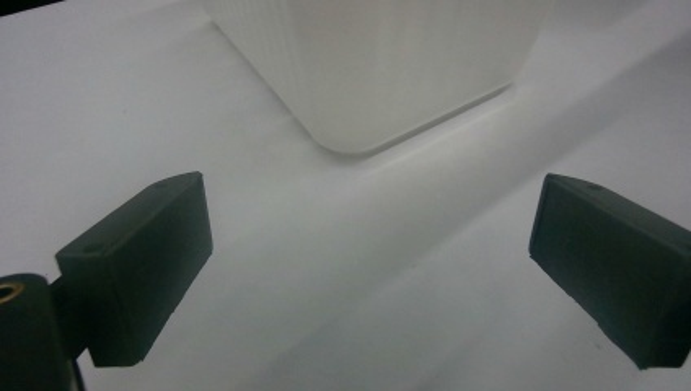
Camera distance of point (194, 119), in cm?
Estimated at 21.4 cm.
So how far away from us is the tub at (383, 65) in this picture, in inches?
The camera is 5.3 in from the tub at (383, 65).
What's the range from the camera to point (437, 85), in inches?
6.4 in or so.
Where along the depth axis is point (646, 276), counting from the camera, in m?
Depth: 0.063 m.
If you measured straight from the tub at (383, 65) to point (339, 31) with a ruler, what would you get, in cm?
That's roughly 2.4 cm.
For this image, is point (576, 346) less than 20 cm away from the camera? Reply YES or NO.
YES
